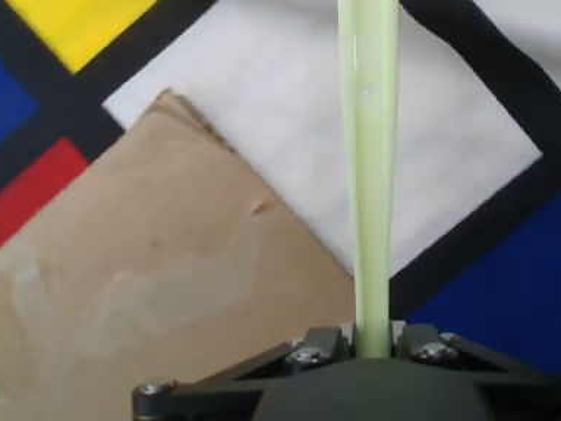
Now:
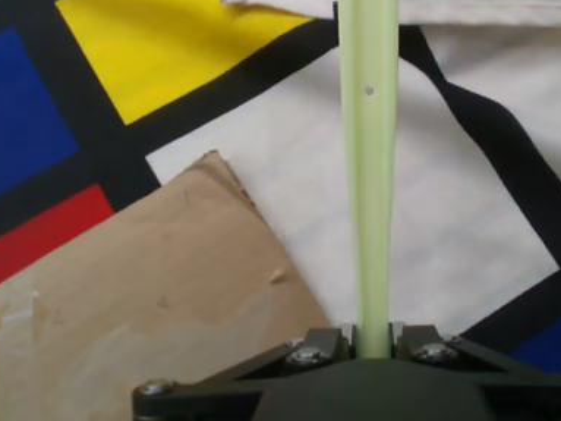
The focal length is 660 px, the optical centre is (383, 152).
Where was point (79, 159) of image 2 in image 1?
[39, 116]
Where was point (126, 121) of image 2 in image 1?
[74, 69]
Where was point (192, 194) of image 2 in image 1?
[158, 136]
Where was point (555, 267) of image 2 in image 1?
[538, 153]
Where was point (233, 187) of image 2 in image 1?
[195, 123]
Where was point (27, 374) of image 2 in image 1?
[50, 324]
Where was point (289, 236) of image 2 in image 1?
[262, 163]
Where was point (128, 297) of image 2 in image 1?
[121, 244]
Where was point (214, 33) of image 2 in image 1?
out of view
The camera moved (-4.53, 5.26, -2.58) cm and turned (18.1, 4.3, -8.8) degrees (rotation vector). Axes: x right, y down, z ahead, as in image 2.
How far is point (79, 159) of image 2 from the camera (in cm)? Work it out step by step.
Same point in image 1: (39, 116)
Lens distortion: small
Corrected for the turn = (39, 116) rotated by (-18.1, -4.3, 8.8) degrees = (-41, 270)
Disparity in x = -41 − 79 = -120 px
Pixels from centre = -41 − 383 = -424 px
Depth = (focal length × move right − pixels from centre × move ahead) ÷ disparity = (660 × (-4.53) − (-424) × (-2.58)) ÷ (-120) = (-2989.8 − 1093.92) ÷ (-120) = -4083.72 ÷ (-120) = 34.0 cm
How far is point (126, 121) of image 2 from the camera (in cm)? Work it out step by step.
Same point in image 1: (74, 69)
Lens distortion: small
Corrected for the turn = (74, 69) rotated by (-18.1, -4.3, 8.8) degrees = (12, 227)
Disparity in x = 12 − 126 = -114 px
Pixels from centre = 12 − 383 = -371 px
Depth = (focal length × move right − pixels from centre × move ahead) ÷ disparity = (660 × (-4.53) − (-371) × (-2.58)) ÷ (-114) = (-2989.8 − 957.18) ÷ (-114) = -3946.98 ÷ (-114) = 34.6 cm
